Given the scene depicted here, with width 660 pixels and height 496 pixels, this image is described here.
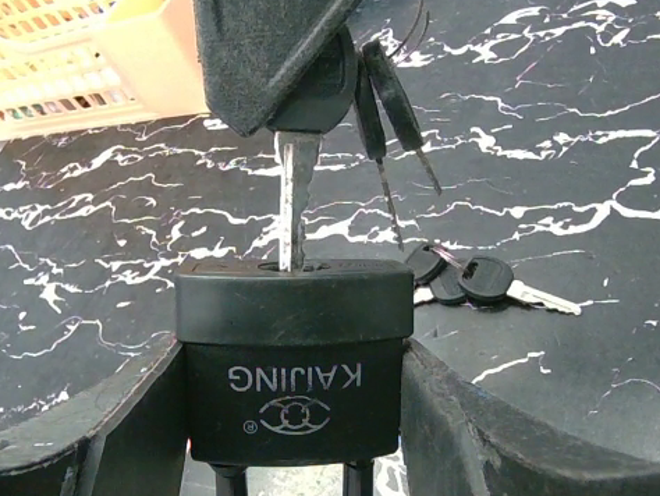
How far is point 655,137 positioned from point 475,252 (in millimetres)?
106

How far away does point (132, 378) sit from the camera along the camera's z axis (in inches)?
4.19

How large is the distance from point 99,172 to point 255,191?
176 mm

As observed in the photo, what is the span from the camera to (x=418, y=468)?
0.115 metres

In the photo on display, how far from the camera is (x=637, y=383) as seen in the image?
21.5 centimetres

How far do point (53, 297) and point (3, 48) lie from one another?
237mm

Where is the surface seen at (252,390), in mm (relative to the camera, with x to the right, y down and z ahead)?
(-18, 33, 124)

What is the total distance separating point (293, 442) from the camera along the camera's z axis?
12.6 centimetres

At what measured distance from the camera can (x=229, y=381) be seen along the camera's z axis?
0.408 ft

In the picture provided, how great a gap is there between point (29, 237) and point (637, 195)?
1.417 ft

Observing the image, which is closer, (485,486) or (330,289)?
(485,486)

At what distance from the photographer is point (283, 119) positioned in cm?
12.7

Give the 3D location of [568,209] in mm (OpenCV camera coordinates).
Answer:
(117, -18, 274)

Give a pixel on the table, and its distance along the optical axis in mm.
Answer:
(591, 378), 222 mm

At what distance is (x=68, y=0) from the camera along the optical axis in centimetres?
50.5

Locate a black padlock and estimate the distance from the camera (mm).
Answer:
[291,364], 124 mm

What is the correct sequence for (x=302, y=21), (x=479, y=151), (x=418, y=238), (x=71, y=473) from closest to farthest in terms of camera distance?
(x=71, y=473) < (x=302, y=21) < (x=418, y=238) < (x=479, y=151)

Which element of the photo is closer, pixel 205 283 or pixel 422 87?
pixel 205 283

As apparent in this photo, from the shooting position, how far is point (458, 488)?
87 millimetres
